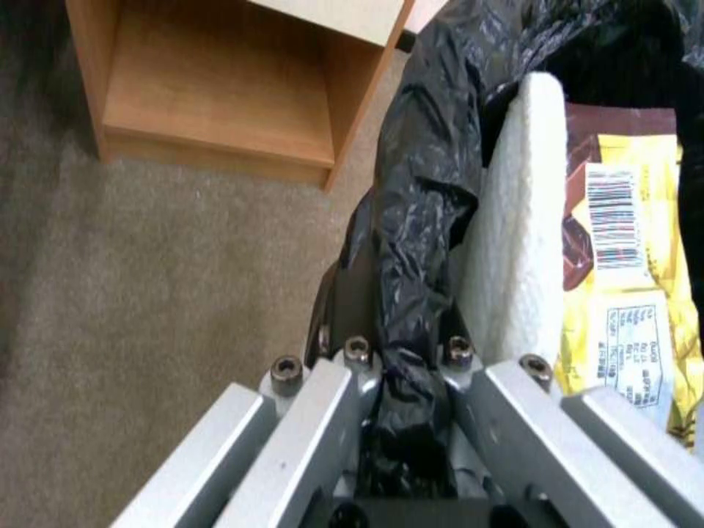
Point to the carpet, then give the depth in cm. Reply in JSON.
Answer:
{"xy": [147, 293], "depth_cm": 52.7}

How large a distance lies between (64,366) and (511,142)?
0.560 meters

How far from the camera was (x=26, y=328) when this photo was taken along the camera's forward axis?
1.492 ft

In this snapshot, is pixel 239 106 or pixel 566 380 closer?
pixel 566 380

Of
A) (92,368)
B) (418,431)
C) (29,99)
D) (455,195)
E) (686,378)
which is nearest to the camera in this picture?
(418,431)

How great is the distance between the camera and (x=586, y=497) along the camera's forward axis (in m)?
0.058

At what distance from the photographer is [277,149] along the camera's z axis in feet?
2.027

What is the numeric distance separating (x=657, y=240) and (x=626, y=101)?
0.050 meters

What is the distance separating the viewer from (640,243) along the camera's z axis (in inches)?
5.77

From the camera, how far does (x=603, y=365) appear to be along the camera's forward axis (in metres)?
0.144

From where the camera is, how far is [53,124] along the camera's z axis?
543 millimetres

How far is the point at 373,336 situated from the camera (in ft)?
0.332

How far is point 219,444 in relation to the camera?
69mm

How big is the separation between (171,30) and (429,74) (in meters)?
0.636

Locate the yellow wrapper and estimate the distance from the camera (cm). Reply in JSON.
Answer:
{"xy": [630, 257], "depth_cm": 14.6}

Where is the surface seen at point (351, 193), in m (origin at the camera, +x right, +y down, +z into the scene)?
(0.000, -0.106, 0.763)

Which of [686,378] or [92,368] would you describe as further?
[92,368]

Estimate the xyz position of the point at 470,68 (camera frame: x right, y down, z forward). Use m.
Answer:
(0.040, -0.048, 0.121)

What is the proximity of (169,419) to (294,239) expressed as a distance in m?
0.298
